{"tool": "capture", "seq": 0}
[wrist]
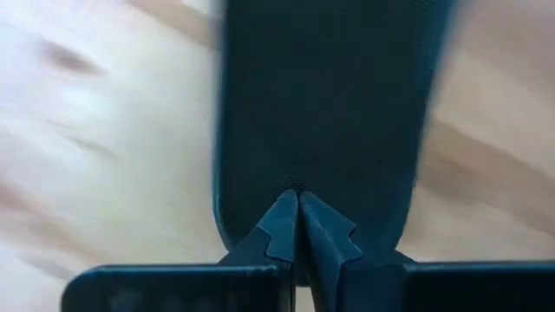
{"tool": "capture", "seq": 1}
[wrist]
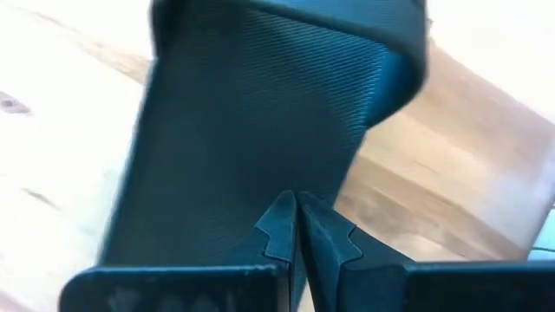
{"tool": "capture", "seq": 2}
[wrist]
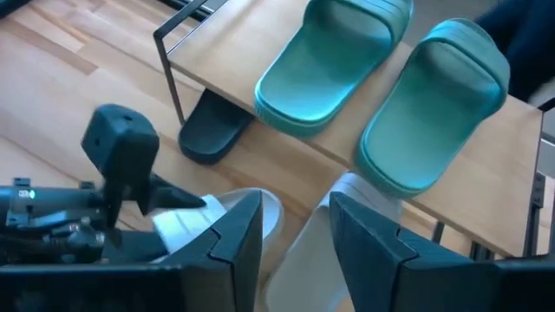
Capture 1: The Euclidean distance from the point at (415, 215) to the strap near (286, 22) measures 11.1 cm.
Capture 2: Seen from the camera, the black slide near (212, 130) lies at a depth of 41.4 cm.
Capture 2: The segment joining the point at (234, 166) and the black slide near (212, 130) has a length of 6.2 cm.
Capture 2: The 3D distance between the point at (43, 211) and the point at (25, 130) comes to 32.3 cm.
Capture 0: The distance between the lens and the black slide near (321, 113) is 11.2 cm.
